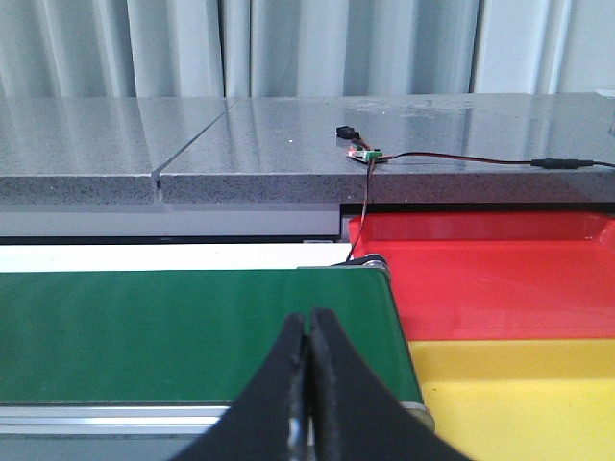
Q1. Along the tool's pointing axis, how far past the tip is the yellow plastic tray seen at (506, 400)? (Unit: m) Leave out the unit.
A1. 0.186

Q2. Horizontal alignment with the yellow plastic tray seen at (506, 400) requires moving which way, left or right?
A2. right

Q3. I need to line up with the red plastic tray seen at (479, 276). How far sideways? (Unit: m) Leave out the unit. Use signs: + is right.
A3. 0.186

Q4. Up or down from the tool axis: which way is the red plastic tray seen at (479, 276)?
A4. down

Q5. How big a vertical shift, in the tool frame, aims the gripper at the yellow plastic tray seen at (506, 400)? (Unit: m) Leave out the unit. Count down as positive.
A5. 0.178

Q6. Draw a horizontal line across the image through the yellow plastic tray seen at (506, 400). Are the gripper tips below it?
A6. no

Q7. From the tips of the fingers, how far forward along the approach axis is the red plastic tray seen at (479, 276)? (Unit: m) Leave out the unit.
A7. 0.371

